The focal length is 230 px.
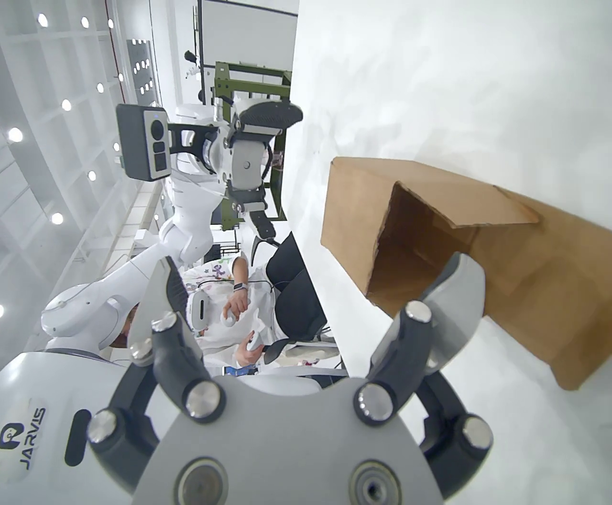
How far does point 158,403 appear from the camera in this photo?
358 millimetres

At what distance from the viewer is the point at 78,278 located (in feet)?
14.088

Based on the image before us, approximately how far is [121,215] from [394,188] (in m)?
7.053

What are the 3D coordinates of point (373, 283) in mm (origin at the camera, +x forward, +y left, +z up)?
(167, -54, -32)

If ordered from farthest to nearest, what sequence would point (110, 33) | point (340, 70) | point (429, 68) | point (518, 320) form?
point (110, 33), point (340, 70), point (429, 68), point (518, 320)

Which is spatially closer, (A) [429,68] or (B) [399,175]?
(B) [399,175]

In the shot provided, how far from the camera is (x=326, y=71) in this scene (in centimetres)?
33.9

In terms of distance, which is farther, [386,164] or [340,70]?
[340,70]

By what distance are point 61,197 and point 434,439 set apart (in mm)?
6071

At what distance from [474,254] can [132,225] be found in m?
6.796

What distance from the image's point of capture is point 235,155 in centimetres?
24.3

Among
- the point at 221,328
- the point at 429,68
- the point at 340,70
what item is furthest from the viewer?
the point at 221,328

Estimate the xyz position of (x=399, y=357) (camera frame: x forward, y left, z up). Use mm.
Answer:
(66, -30, -35)

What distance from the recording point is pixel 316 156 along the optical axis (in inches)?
16.21

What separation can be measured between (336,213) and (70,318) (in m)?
0.561

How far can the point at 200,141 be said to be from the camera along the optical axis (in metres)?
0.286

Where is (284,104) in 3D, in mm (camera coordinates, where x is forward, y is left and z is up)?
(191, 13, 114)

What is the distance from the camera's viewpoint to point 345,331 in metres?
0.373

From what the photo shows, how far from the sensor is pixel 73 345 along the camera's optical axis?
39.6 cm

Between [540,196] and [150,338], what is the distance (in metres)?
0.199

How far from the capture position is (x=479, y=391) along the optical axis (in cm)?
15.6

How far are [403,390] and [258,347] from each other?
3.007 ft

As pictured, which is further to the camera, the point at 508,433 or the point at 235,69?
the point at 235,69
